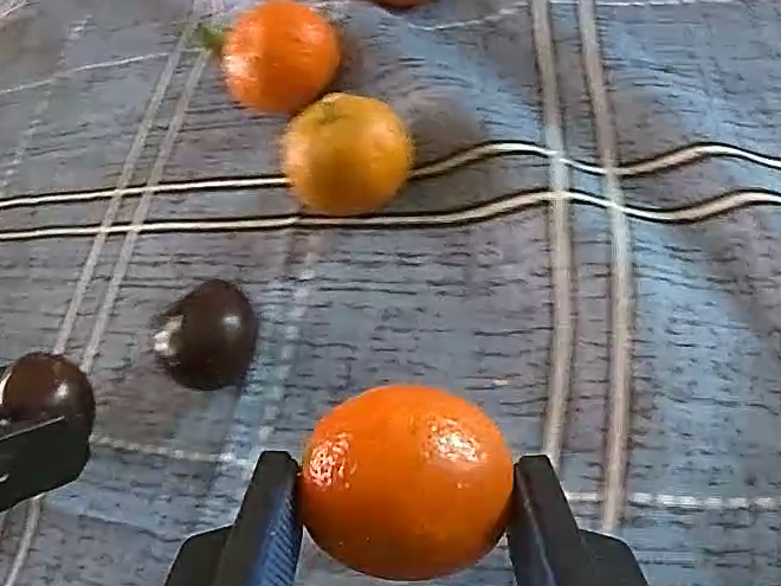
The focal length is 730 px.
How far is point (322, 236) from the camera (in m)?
0.205
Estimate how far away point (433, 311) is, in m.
0.181
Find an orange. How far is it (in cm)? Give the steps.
Pixel: (407, 480)
Opposite edges: (298, 483), (514, 483)
Apparent size = 514 - 298 = 216 px
Physical size ~ 3.4 cm
Distance from the camera = focal length * physical size / apparent size = 730 * 3.4 / 216 = 11.5 cm
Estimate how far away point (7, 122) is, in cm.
29.7
